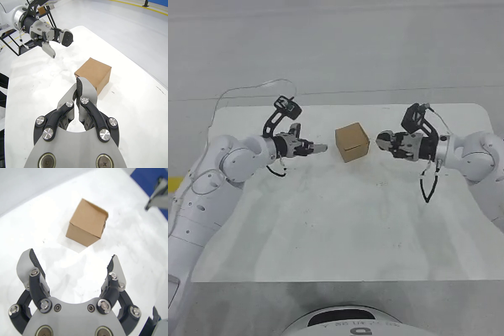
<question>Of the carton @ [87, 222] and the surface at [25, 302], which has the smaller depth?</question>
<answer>the surface at [25, 302]</answer>
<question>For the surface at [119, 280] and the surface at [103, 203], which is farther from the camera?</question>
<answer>the surface at [103, 203]</answer>
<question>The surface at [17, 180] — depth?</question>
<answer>approx. 35.6 inches</answer>
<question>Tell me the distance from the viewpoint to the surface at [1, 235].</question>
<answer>approx. 7.1 inches</answer>
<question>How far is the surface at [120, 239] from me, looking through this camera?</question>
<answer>approx. 12.7 inches</answer>
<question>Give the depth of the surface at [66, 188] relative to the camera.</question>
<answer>approx. 11.3 inches</answer>
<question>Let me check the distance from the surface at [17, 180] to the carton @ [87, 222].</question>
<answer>approx. 58.5 inches</answer>
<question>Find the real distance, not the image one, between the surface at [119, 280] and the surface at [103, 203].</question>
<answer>approx. 13.4 inches</answer>
